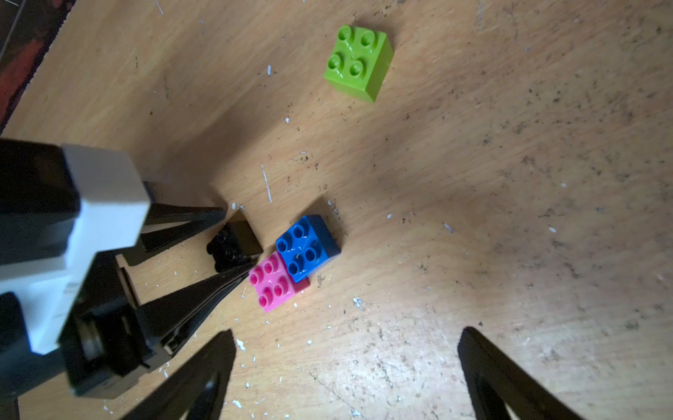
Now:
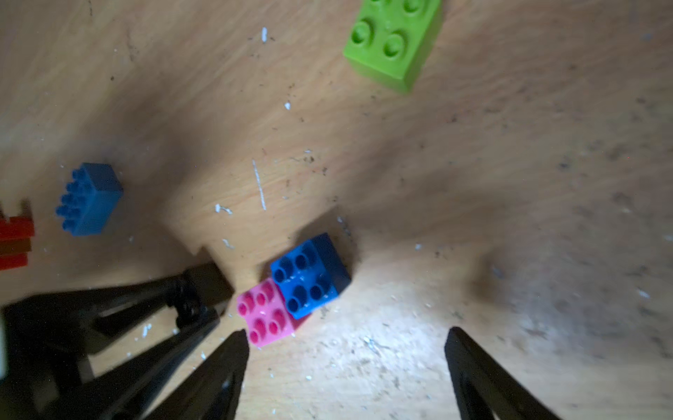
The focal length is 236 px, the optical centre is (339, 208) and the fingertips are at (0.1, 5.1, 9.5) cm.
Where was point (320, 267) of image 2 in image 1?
[313, 236]
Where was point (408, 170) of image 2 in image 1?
[377, 158]
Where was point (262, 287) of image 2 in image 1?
[269, 259]
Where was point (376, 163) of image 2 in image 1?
[354, 156]
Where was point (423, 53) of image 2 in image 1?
[380, 72]
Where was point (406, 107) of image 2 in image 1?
[373, 112]
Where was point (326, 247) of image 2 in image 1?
[318, 223]
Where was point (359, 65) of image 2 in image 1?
[335, 84]
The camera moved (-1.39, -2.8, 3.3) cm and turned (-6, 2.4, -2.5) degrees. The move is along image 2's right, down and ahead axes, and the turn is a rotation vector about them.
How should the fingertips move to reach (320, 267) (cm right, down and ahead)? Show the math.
Match in image 1: (313, 236)
Lens distortion: small
Without the rotation = (313, 236) rotated by (6, -2.4, 2.5) degrees = (302, 210)
Parallax in y = 210 - 267 = -57 px
Pixels from centre = 210 - 208 = 2 px
Depth = (focal length * move down - pixels from centre * move ahead) / parallax = (236 * (-2.8) - 2 * 3.3) / (-57) = (-660.8 - 6.6) / (-57) = -667.4 / (-57) = 11.7 cm
Right of the camera ≈ -0.9 cm
Down from the camera ≈ 2.7 cm
From the fingertips = (right, down, depth) - fingertips = (-0.9, 2.7, 11.7) - (0.1, 5.1, 9.5) = (-1.0, -2.4, 2.2) cm
Would closing now pinch that exact spot? no
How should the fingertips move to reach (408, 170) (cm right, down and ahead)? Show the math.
Match in image 1: (377, 158)
Lens distortion: small, but non-square pixels can throw off triangulation
Depth by eye ≈ 11.8 cm
Right of the camera = (x - centre x) * depth / focal length = (408 - 339) * 11.8 / 236 = 3.5 cm
Down from the camera = (y - centre y) * depth / focal length = (170 - 208) * 11.8 / 236 = -1.9 cm
From the fingertips = (right, down, depth) - fingertips = (3.5, -1.9, 11.8) - (0.1, 5.1, 9.5) = (3.4, -7.0, 2.3) cm
Would closing now pinch that exact spot? no
